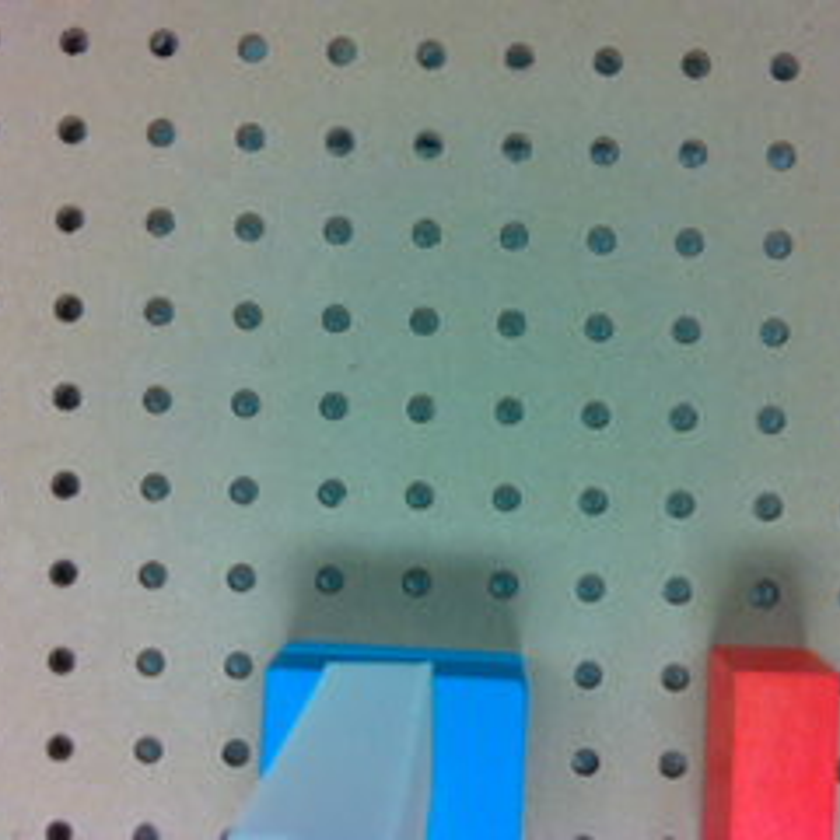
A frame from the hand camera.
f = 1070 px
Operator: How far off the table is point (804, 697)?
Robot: 1.2 inches
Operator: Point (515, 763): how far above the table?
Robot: 1.1 inches
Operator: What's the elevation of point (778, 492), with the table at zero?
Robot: 0.0 inches
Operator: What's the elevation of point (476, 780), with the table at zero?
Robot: 1.2 inches
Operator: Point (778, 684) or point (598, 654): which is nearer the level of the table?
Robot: Point (598, 654)
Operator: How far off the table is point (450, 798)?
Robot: 1.2 inches
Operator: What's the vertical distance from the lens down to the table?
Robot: 12.3 inches
